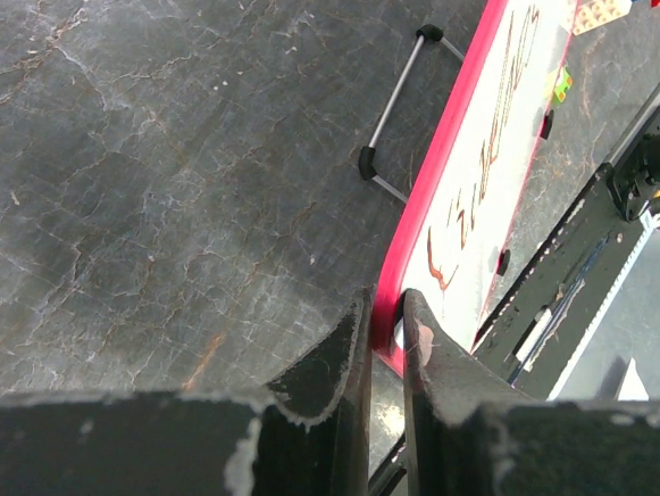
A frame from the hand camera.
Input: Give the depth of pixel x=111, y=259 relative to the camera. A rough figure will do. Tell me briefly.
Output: In this image, the depth of pixel x=111, y=259 is roughly 30 cm.
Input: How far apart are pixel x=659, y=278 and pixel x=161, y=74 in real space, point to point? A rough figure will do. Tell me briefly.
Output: distance from pixel x=659, y=278 to pixel x=161, y=74 is roughly 65 cm
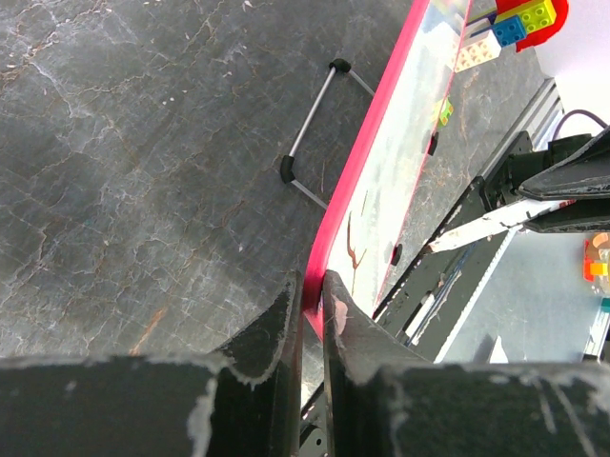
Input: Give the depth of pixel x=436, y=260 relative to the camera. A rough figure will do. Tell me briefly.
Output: In this image, the depth of pixel x=436, y=260 is roughly 53 cm.
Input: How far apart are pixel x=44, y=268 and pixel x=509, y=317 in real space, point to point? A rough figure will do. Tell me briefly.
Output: distance from pixel x=44, y=268 to pixel x=509, y=317 is roughly 63 cm
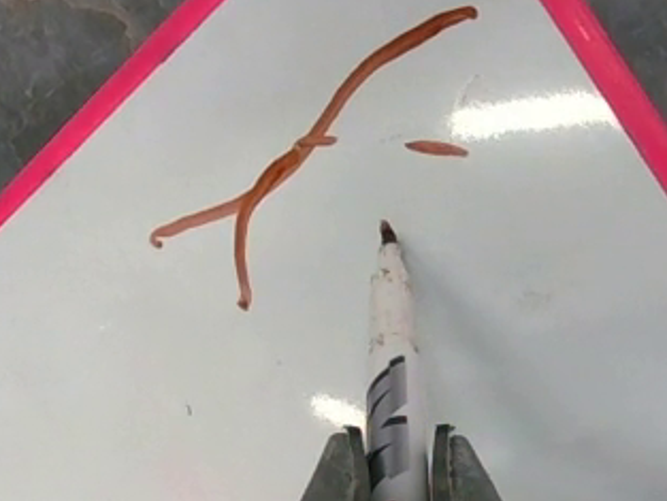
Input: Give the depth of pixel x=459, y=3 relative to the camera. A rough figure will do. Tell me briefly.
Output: In this image, the depth of pixel x=459, y=3 is roughly 17 cm.
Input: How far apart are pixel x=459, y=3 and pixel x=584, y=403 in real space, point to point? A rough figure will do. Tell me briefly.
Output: distance from pixel x=459, y=3 to pixel x=584, y=403 is roughly 8 cm
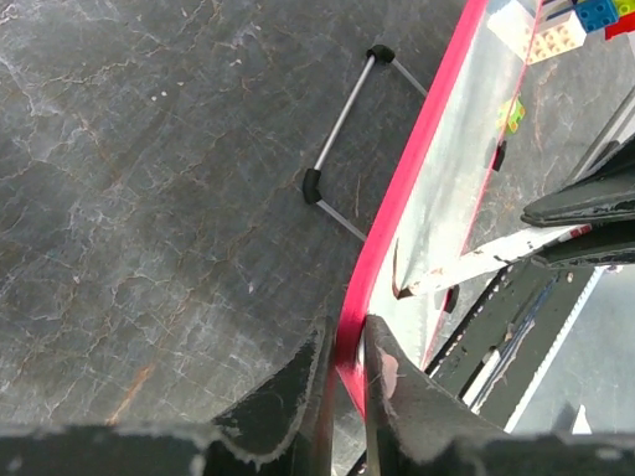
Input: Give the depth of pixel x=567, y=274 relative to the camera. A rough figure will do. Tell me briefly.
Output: In this image, the depth of pixel x=567, y=274 is roughly 61 cm.
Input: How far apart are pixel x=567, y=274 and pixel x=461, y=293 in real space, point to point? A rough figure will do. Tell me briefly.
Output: distance from pixel x=567, y=274 to pixel x=461, y=293 is roughly 20 cm
